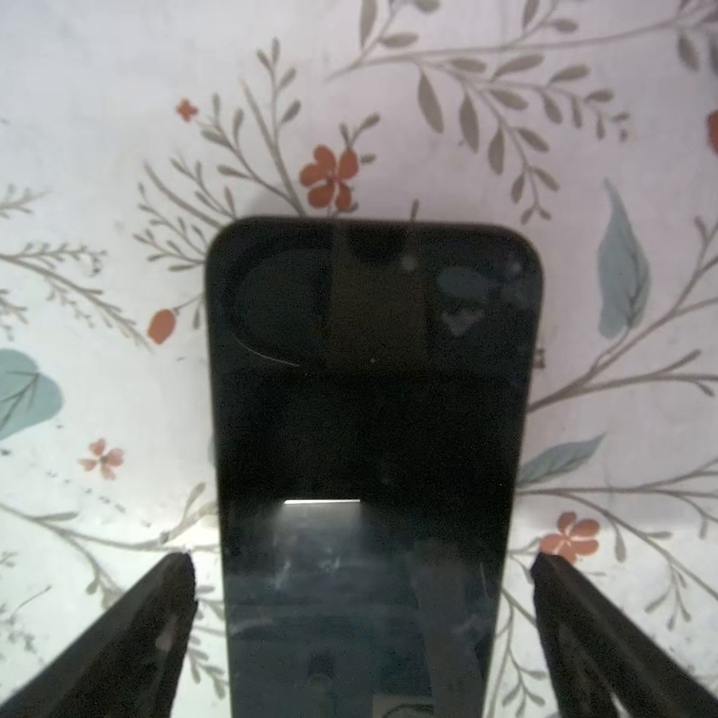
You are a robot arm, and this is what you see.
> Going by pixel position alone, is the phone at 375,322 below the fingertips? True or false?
False
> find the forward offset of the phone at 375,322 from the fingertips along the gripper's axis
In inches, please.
0.6
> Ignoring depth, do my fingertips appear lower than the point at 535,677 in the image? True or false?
False
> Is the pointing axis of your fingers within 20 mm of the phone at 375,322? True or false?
False
